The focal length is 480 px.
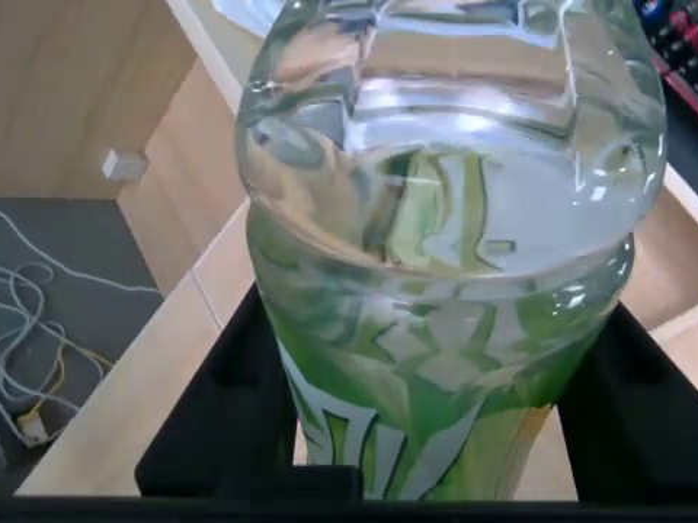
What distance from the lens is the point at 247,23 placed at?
1.484 ft

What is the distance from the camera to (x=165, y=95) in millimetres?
1291

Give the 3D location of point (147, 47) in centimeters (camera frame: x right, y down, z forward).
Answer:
(-47.0, -50.4, 115.3)

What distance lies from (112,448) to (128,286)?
0.92 m

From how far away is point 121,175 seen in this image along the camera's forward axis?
54.29 inches

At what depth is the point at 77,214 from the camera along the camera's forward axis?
143.3cm

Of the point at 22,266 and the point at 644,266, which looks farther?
the point at 22,266

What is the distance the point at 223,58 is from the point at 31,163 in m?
1.10

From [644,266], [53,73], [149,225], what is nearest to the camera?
[644,266]

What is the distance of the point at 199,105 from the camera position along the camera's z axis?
125.1 cm

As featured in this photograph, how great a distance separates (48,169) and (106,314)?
0.41 meters

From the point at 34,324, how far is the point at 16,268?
167 millimetres

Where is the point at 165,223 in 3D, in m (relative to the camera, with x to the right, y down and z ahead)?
(-0.515, -0.109, 1.389)

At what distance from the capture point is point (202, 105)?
124.3 centimetres

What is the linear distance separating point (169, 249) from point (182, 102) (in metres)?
0.40

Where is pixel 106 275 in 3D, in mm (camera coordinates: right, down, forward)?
(-661, 38, 1362)

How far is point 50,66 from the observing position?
108.0 centimetres

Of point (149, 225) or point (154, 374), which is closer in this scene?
point (154, 374)

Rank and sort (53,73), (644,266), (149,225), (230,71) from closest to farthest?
(230,71)
(644,266)
(53,73)
(149,225)

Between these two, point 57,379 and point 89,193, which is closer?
point 57,379

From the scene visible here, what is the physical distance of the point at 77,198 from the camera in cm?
144.3

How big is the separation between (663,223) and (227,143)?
38.21 inches

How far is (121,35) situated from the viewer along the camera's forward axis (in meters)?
1.09
